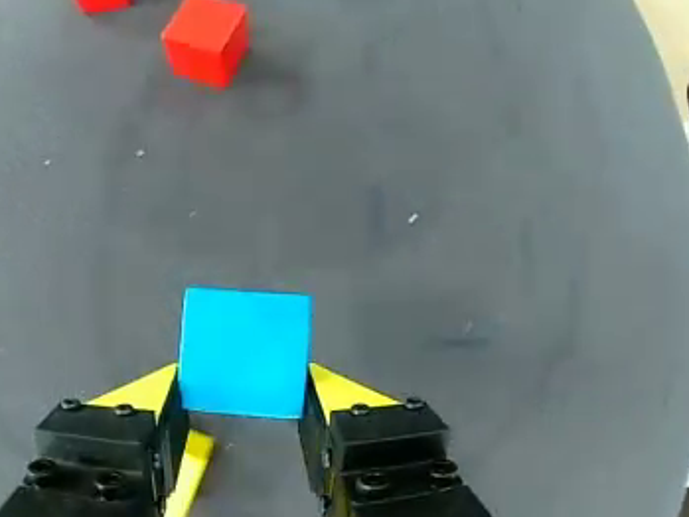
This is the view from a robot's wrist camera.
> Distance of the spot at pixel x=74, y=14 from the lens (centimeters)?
17 centimetres
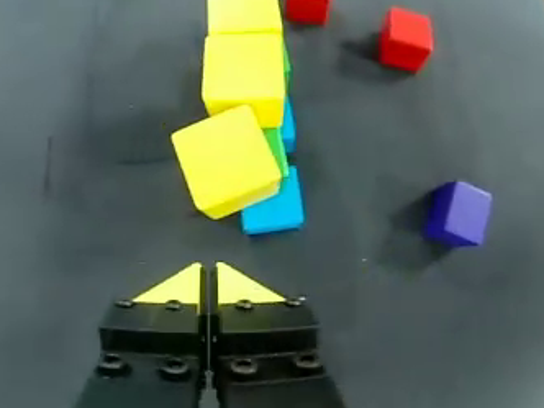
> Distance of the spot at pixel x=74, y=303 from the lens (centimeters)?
19 centimetres
